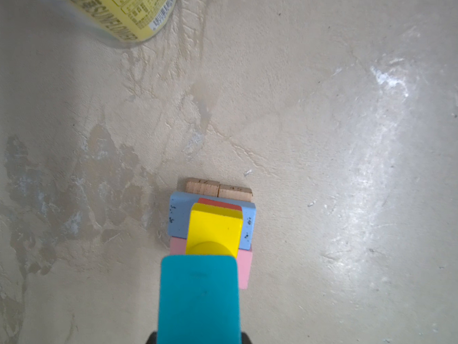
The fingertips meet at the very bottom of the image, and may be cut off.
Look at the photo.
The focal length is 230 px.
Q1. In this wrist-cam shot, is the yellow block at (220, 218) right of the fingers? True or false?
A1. true

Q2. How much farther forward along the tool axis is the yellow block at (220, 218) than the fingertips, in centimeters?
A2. Looks like 5 cm.

